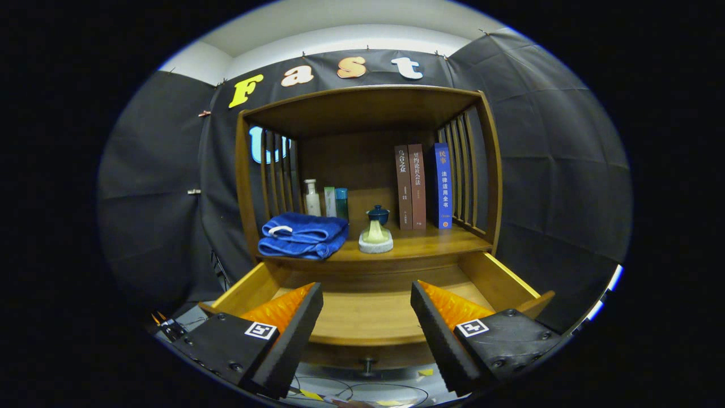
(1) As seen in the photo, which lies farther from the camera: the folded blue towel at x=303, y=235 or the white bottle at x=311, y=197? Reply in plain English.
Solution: The more distant is the white bottle.
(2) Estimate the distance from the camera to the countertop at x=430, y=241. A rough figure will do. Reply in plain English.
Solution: Looks like 0.40 m.
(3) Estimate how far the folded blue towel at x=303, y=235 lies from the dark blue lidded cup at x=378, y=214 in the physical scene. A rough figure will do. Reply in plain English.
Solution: About 0.25 m.
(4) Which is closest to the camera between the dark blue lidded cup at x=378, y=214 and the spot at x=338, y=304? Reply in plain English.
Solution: The closer one is the spot at x=338, y=304.
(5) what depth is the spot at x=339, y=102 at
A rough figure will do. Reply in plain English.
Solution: 0.33 m from the camera.
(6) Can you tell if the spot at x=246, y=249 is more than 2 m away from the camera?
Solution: no
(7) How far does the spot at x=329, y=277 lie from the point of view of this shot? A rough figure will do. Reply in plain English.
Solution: The depth is 0.47 m.
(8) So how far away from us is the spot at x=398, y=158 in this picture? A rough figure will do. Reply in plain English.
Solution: Close to 0.48 m.
